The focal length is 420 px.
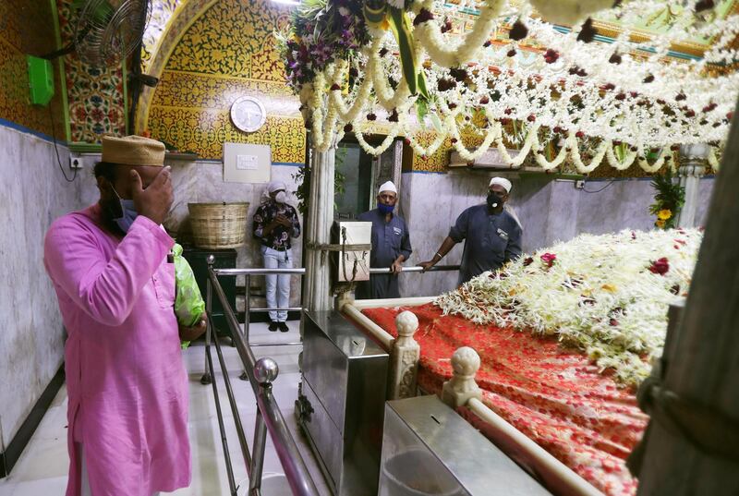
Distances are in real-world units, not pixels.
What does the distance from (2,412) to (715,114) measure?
5.73 metres

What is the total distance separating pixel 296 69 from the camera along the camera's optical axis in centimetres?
283

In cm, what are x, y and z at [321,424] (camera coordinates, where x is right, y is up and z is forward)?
(-31, -114, 272)

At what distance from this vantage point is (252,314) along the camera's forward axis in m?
5.82

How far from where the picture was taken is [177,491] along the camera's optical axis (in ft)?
8.20

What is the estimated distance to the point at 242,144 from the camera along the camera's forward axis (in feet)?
17.8

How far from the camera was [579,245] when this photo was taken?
3824mm

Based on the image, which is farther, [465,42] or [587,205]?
[587,205]

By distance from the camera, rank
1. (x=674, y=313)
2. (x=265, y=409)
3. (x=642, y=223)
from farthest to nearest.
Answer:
1. (x=642, y=223)
2. (x=265, y=409)
3. (x=674, y=313)

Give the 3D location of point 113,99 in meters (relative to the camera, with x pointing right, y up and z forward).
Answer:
(-2.60, 1.51, 4.25)

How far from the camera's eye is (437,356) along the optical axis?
242cm

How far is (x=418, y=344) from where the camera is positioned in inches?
102

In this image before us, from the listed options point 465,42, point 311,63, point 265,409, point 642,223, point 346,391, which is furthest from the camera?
point 642,223

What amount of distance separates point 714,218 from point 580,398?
1.79 metres

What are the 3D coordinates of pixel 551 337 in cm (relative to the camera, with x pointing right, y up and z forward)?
(121, -60, 279)

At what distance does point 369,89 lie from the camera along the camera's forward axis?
7.63 feet

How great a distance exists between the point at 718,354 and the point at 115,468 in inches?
64.8

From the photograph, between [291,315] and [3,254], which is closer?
[3,254]

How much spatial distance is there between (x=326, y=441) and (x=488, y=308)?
154 centimetres

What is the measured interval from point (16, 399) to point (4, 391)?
0.24 meters

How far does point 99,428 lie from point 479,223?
4.14 meters

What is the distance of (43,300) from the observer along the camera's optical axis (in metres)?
3.34

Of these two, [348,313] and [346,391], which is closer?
[346,391]
